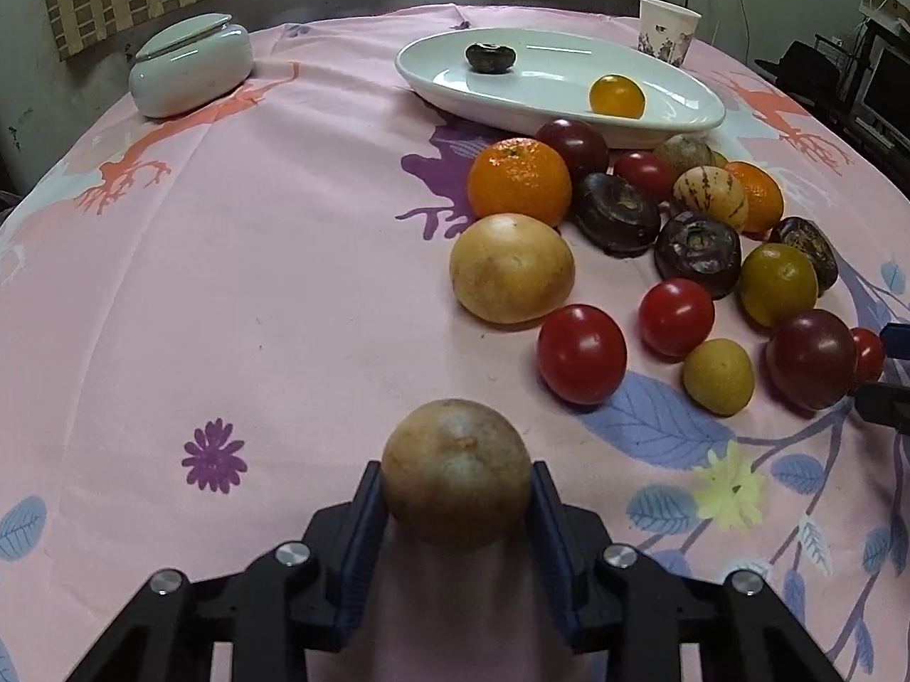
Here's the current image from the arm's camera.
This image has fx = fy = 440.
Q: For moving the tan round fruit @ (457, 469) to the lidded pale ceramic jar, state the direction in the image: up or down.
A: up
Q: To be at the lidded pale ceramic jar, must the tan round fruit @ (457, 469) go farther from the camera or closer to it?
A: farther
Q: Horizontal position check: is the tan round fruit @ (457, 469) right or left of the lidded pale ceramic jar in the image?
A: right
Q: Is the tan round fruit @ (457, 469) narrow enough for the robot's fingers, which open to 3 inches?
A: yes
